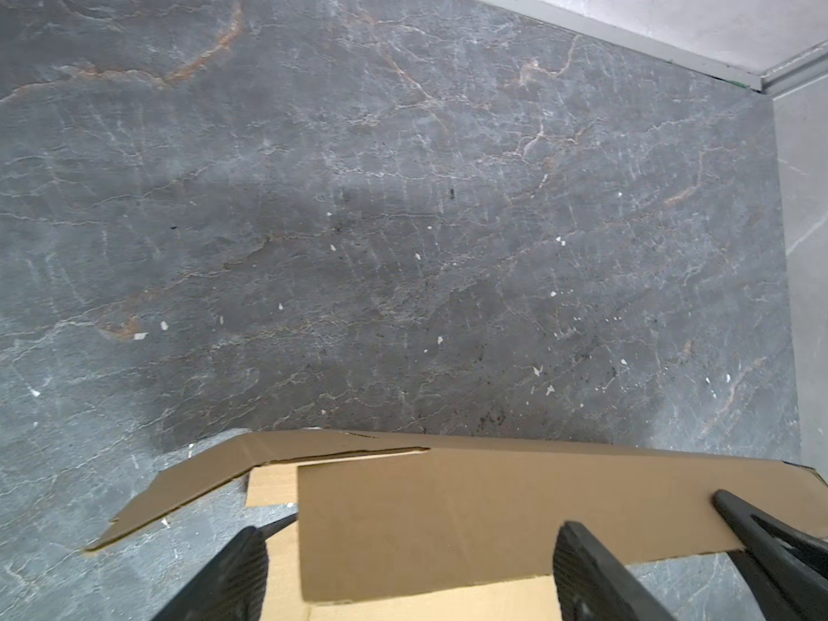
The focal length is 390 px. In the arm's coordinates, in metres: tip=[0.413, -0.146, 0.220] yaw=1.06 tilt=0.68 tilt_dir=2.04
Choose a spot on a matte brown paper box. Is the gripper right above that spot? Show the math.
Matte brown paper box: pixel (410, 587)
Going straight down, the gripper lands at: (367, 509)
Offset right in the image ≈ 0.008 m
Offset up in the image ≈ -0.017 m
Image right, in the arm's axes = (cos(yaw), sin(yaw)) = (cos(1.06), sin(1.06)) = (0.489, 0.872)
Image up, in the arm's axes = (-sin(yaw), cos(yaw)) = (-0.872, 0.489)
Move = offset right × image right + offset up × image up = 0.008 × (0.489, 0.872) + (-0.017) × (-0.872, 0.489) = (0.019, -0.001) m
Goal = tip + move = (0.413, -0.146) + (0.019, -0.001) = (0.432, -0.147) m
Distance to move = √(0.019² + (-0.001)²) = 0.019 m
Lined up (within 0.02 m)? 0.019 < 0.02, so yes
